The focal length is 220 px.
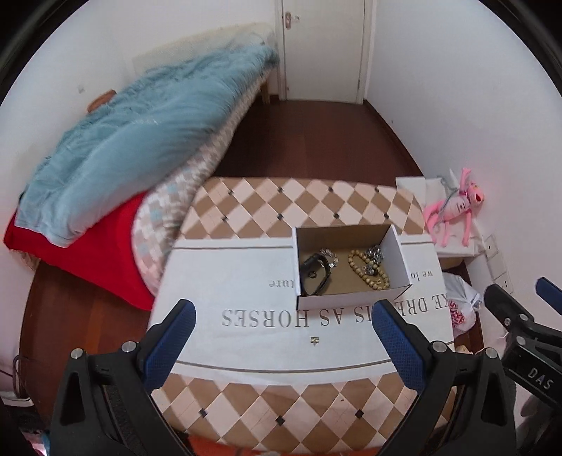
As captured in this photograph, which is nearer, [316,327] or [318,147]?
[316,327]

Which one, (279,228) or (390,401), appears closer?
(390,401)

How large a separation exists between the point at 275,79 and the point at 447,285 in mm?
2321

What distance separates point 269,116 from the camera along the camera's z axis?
5.735 feet

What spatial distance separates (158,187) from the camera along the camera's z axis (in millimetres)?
486

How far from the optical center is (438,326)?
0.302 meters

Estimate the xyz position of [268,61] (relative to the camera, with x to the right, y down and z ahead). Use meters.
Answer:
(-0.119, -1.454, 1.326)

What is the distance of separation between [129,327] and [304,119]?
6.438 feet

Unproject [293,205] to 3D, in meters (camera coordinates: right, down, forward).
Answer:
(0.025, -0.073, 0.477)

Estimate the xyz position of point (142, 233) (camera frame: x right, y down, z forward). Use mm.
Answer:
(-318, -11, 416)

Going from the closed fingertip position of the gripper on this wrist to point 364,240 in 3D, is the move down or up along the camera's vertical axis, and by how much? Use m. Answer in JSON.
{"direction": "up", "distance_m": 0.031}

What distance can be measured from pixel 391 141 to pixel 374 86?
2.408 ft

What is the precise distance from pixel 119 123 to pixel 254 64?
2.987 feet

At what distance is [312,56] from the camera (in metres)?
1.582

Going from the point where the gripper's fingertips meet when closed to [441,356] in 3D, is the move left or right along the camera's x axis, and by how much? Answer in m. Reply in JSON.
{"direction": "right", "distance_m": 0.061}

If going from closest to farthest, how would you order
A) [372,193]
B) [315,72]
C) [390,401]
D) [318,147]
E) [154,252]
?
1. [390,401]
2. [154,252]
3. [372,193]
4. [318,147]
5. [315,72]

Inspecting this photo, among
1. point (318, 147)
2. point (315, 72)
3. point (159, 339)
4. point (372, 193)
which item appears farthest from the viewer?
point (315, 72)

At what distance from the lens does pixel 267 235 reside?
0.433 m

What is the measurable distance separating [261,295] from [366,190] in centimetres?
35.7

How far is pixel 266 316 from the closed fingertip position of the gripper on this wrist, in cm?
23.0

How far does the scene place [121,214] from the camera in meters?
0.402

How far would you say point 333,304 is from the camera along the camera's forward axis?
0.320 meters

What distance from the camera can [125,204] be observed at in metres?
0.416

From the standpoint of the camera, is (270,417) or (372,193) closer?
(270,417)

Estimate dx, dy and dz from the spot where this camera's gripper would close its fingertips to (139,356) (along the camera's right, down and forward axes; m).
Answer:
(-0.054, 0.010, -0.071)

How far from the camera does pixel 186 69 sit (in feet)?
4.181

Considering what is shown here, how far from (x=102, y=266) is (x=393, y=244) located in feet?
2.432
